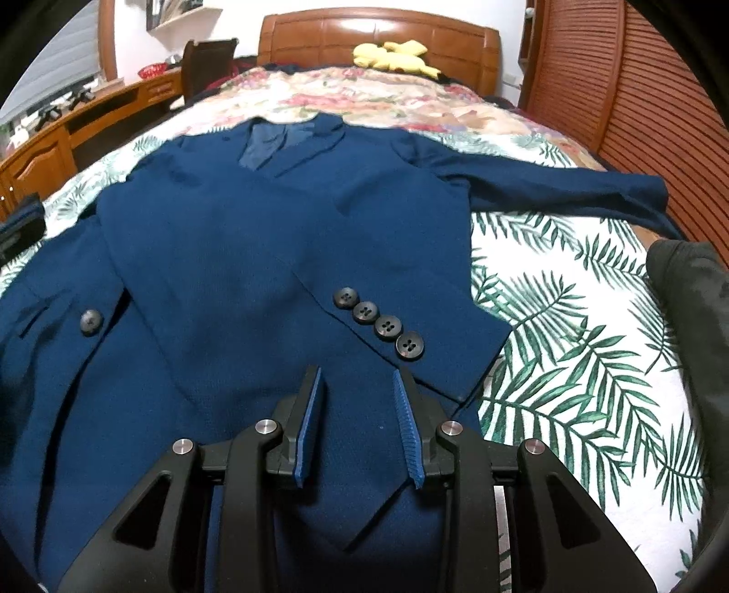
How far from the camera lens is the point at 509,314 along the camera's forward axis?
0.530 feet

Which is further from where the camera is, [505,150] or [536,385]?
[505,150]

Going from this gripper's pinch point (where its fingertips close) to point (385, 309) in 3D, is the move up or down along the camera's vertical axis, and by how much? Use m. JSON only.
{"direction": "up", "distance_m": 0.033}

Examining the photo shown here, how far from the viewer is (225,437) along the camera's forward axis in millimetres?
97

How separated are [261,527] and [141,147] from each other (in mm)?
741

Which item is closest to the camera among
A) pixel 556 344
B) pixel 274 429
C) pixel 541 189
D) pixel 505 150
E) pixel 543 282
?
pixel 274 429

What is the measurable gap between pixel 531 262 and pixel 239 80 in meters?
1.573

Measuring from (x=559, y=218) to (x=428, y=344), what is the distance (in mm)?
236

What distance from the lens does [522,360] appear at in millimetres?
140

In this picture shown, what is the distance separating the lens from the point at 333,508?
0.084 metres

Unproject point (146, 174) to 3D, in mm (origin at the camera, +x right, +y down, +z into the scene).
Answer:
(-270, -164, 256)

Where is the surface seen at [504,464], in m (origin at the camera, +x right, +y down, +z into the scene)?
(0.043, 0.047, 0.063)

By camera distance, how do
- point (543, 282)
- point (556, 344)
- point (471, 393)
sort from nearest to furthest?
point (471, 393) < point (556, 344) < point (543, 282)

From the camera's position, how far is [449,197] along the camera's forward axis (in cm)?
22.3

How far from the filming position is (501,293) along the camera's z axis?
0.570ft

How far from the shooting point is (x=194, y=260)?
0.153 metres

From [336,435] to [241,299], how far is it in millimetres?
84

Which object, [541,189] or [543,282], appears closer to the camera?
[543,282]

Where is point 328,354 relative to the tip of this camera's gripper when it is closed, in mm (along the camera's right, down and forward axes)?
(-14, -12, 1)

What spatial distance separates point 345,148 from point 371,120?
262 mm

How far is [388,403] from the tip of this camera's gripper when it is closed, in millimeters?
21

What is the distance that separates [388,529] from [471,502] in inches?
2.16

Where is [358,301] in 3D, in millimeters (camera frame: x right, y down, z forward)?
(1, -1, 150)

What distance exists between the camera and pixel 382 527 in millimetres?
82

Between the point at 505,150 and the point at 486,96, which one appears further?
the point at 486,96

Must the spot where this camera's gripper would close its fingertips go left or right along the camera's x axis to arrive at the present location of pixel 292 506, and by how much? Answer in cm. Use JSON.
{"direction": "left", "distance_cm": 2.5}

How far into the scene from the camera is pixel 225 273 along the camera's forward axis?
0.148m
